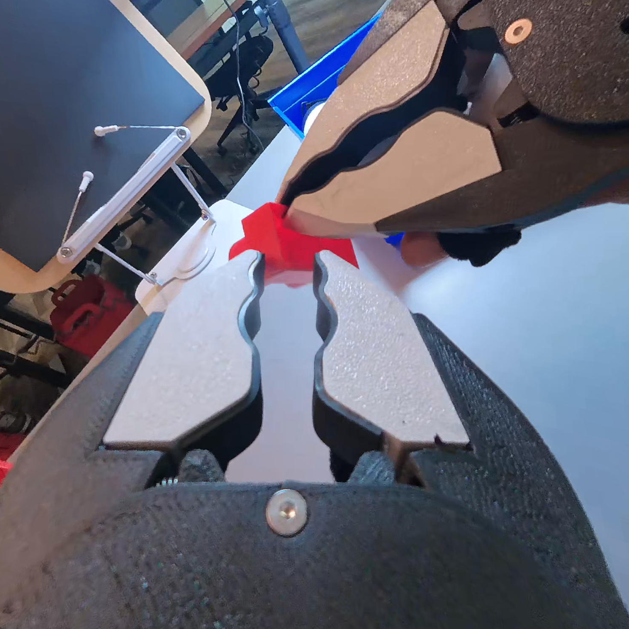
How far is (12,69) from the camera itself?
12.12 inches

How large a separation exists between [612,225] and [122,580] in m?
0.359

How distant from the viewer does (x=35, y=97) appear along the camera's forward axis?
0.321 m

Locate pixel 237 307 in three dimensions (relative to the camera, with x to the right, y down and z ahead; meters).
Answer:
(-0.022, -0.003, 0.095)

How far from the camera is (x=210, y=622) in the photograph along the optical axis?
4.4cm

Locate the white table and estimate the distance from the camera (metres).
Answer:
[543, 356], 0.258 metres

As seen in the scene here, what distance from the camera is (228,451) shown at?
0.075m

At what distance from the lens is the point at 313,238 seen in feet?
0.506

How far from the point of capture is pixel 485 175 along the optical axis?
0.318 ft

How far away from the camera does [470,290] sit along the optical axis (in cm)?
30.4

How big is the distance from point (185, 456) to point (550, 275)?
305mm

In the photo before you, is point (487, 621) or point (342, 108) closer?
point (487, 621)

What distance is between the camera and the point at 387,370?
81 mm

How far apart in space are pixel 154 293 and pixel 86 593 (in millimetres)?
538

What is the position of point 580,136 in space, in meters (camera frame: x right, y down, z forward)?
(0.064, -0.044, 0.084)

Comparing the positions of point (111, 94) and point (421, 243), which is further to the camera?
point (111, 94)

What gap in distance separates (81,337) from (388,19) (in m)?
1.811
